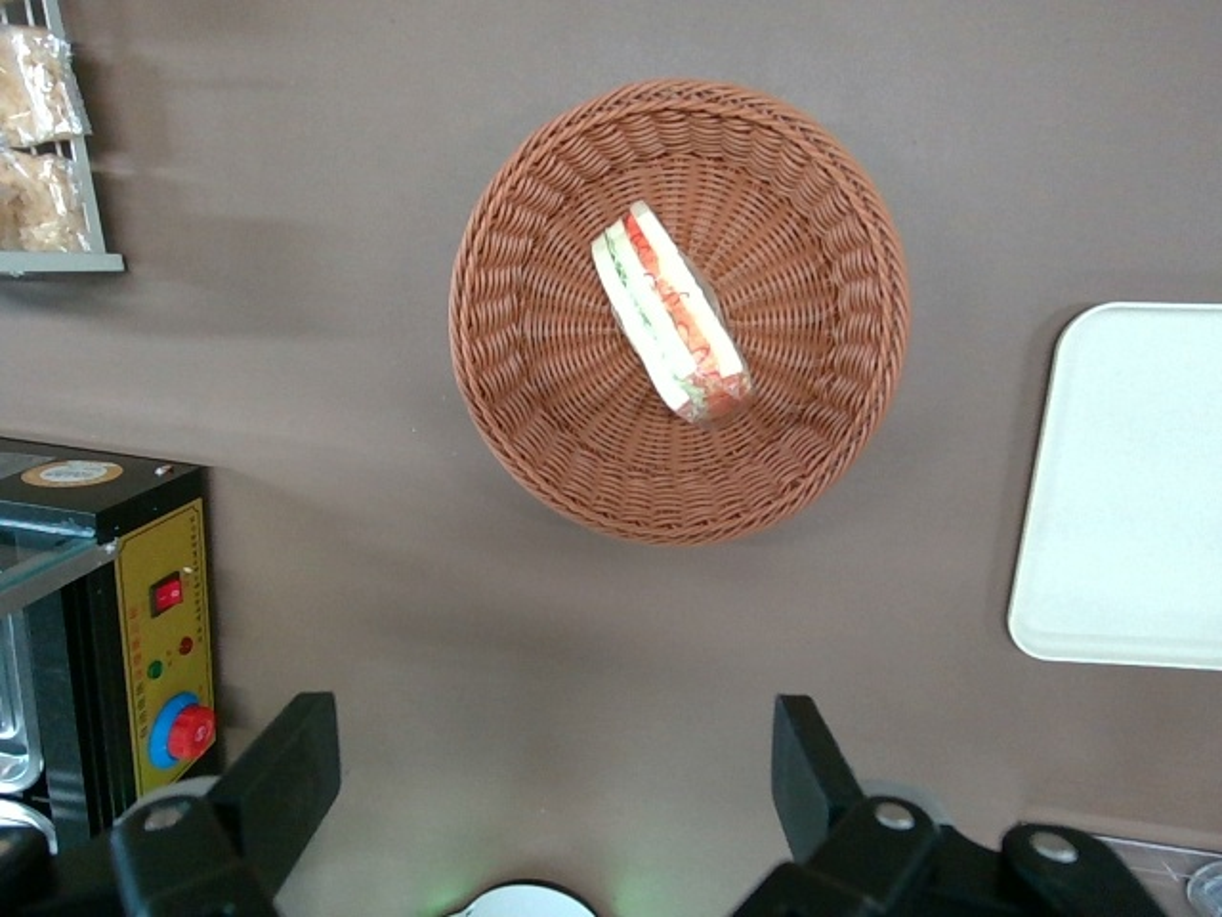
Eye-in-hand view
> Can you estimate how wide the basket at (757, 191) actually is? Roughly is fine.
289 mm
> Estimate depth: the basket at (757, 191). Roughly is fine.
482 mm
